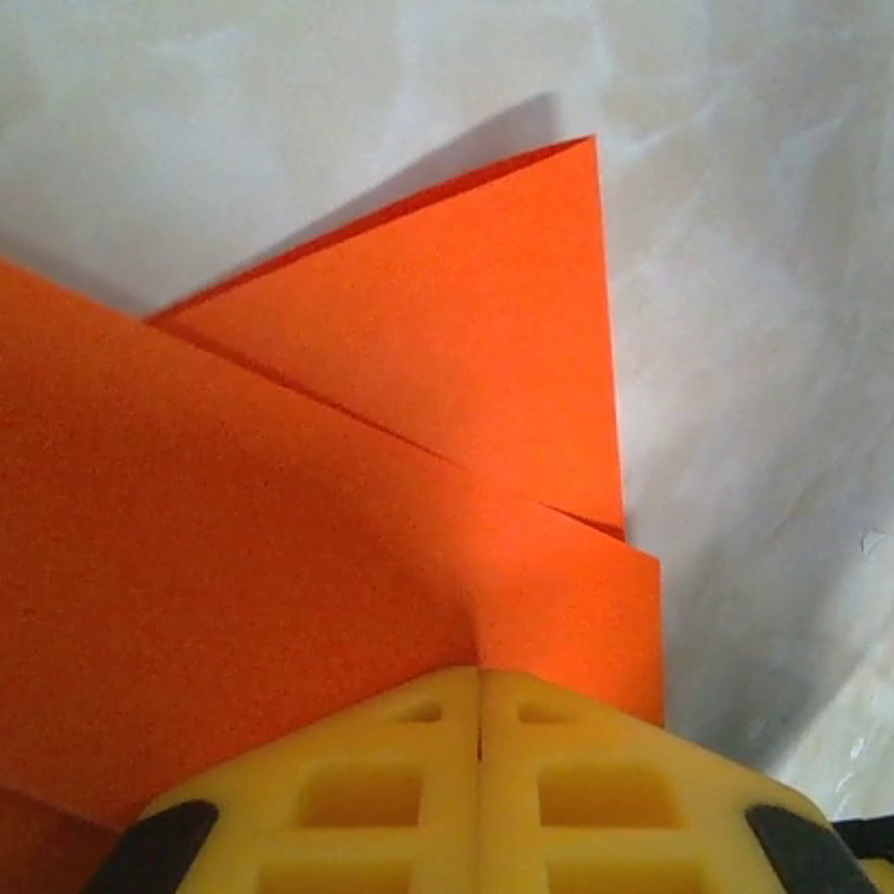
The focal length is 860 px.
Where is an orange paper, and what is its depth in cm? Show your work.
Location: (98, 558)
Edge pixels: (87, 816), (276, 385)
Span in pixels = sqrt((276 - 87)^2 + (816 - 385)^2) = 471 px
True span: about 3.5 cm
Depth = focal length * true span / span in pixels = 860 * 3.5 / 471 = 6.4 cm
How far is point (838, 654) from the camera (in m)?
0.19
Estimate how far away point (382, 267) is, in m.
0.07
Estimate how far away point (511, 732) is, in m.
0.08
